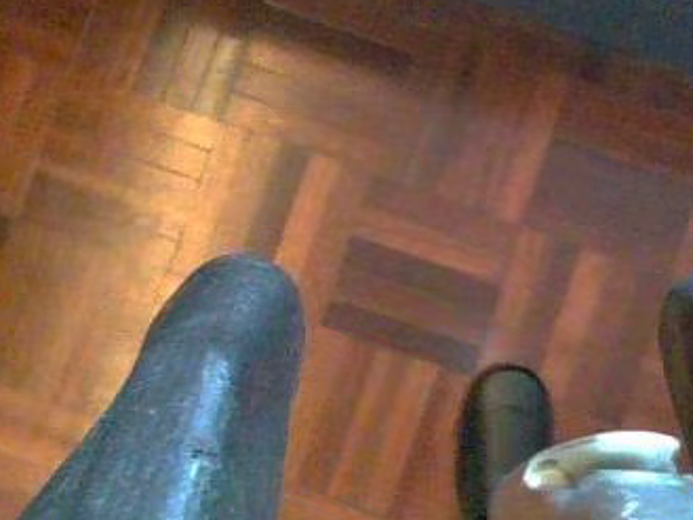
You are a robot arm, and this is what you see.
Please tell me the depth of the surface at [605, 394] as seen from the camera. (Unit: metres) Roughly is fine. Roughly 0.66 m
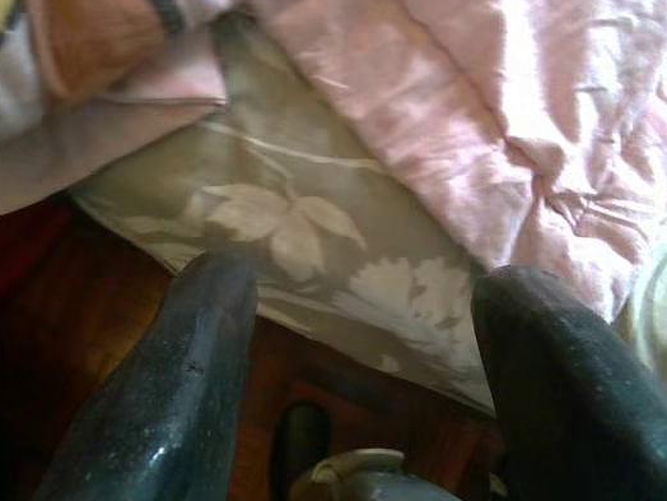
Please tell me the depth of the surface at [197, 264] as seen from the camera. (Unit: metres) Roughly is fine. Roughly 0.09 m
